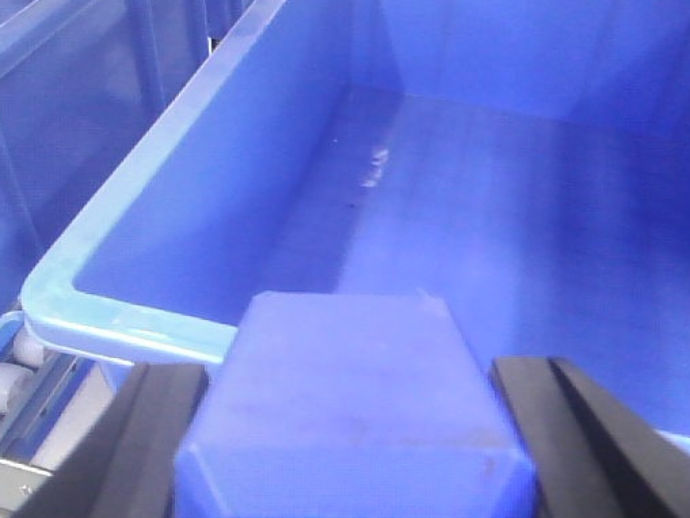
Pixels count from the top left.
Input: How far is the point at <105, 232> from where the picture was taken? No need to be exact.
Output: Approx. 279 millimeters.
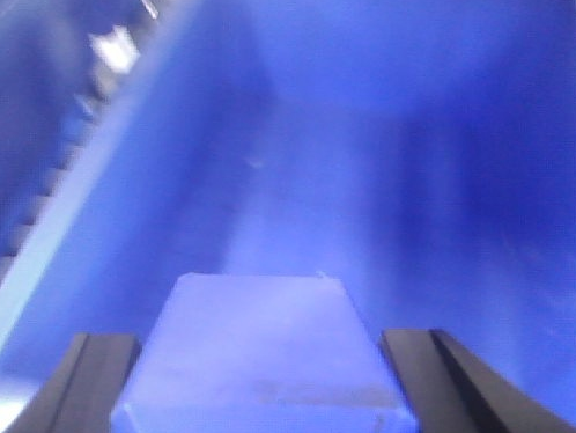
Input: How far is the point at <259, 39> from where the picture was taken? No need to be exact.
Output: Approx. 599 millimeters.
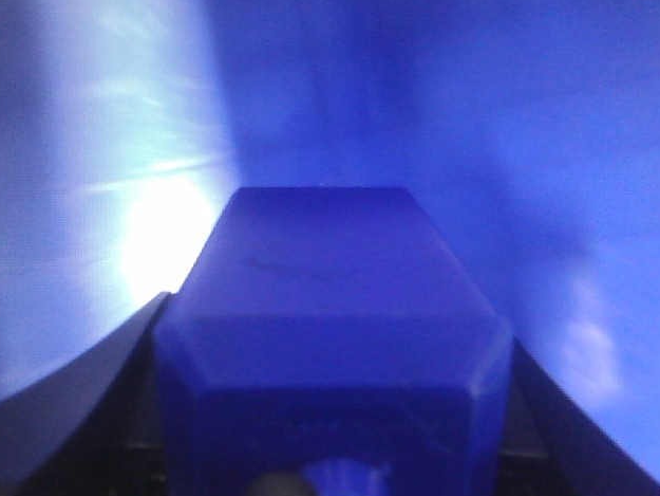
Input: How far is the point at <217, 142> from where the picture was taken? No need to be exact.
Output: Approx. 196 millimeters.
